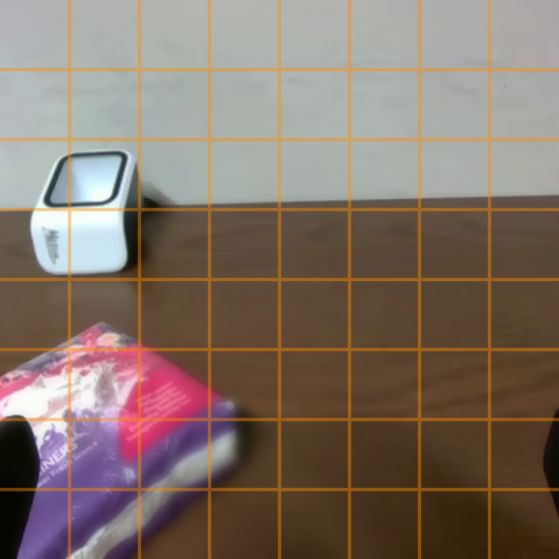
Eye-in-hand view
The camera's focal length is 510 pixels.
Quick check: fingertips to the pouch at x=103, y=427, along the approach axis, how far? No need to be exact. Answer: The along-axis distance from the fingertips to the pouch at x=103, y=427 works out to 112 mm.
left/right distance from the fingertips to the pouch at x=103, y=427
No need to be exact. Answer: Taken left-right from the claw, the pouch at x=103, y=427 is located 85 mm left.
